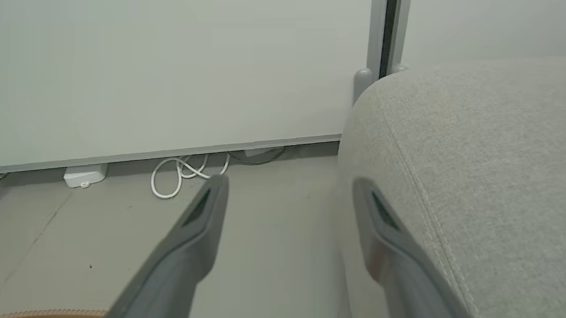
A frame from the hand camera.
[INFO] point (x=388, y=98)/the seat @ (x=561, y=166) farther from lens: Point (x=388, y=98).
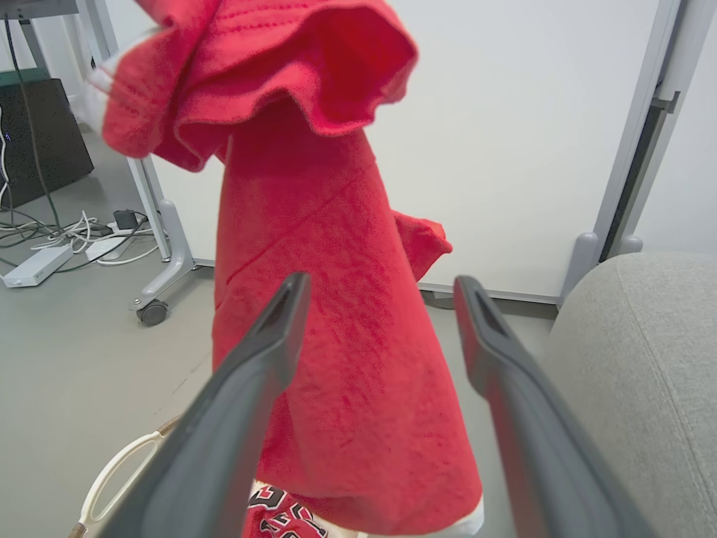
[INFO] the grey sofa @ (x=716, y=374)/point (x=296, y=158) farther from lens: The grey sofa @ (x=716, y=374).
